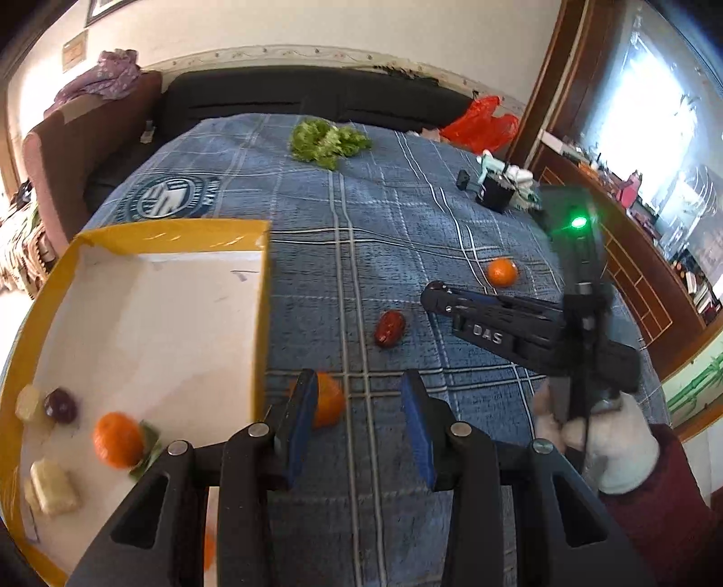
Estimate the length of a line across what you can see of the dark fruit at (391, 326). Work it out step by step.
Real size ≈ 3.1 cm
Edge pixels: (382, 347), (398, 311)
Size in pixels = √((398 - 382)² + (347 - 311)²) = 39 px
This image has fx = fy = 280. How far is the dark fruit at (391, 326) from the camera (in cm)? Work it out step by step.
Depth = focal length · real size / size in pixels = 280 · 3.1 / 39 = 22.3 cm
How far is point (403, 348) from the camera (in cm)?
21.4
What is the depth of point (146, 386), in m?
0.145
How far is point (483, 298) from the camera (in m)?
0.216
